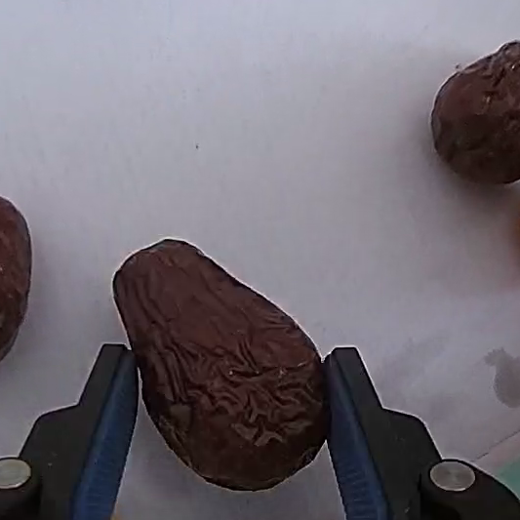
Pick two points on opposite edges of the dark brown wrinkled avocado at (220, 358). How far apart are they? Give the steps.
True span ≈ 3.4 cm
Edge pixels: (146, 408), (286, 315)
Apparent span = √((286 − 146)² + (408 − 315)²) = 168 px
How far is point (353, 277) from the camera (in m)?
0.153
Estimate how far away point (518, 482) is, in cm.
11.7
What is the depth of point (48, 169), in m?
0.154
